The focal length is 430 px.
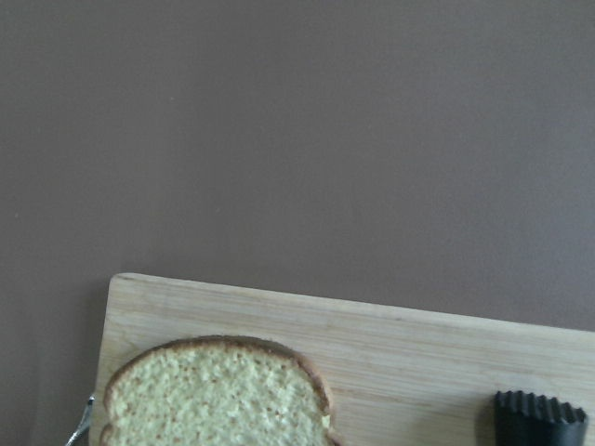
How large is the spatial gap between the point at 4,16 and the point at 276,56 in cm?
16.4

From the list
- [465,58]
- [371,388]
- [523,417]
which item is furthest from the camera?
[465,58]

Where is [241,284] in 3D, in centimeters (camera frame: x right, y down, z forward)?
(-2.8, 3.1, 21.0)

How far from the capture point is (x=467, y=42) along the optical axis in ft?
0.680

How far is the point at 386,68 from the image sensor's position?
211 mm

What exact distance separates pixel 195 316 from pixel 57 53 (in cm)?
16.8

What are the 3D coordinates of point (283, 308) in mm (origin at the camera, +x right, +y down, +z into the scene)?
(-7, 38, 191)

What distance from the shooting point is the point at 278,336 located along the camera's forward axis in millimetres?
190

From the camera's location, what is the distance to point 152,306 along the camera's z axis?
19.9 centimetres

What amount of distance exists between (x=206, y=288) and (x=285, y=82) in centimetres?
10.9

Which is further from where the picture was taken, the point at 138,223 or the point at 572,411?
the point at 138,223

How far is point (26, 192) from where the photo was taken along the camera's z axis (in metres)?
0.233

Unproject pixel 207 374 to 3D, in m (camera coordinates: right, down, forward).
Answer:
(-0.039, 0.066, 0.185)

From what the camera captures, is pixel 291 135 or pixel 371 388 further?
pixel 291 135

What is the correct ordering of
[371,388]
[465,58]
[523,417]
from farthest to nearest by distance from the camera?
[465,58]
[371,388]
[523,417]

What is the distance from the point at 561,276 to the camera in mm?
190

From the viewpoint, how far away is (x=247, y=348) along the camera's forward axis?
0.605ft

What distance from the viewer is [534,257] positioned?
193mm

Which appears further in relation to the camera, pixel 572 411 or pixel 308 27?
pixel 308 27

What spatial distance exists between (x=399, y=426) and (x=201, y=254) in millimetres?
120

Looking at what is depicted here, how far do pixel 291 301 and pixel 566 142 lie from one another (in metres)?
0.145

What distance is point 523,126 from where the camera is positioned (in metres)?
0.199

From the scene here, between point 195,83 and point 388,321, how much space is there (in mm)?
153
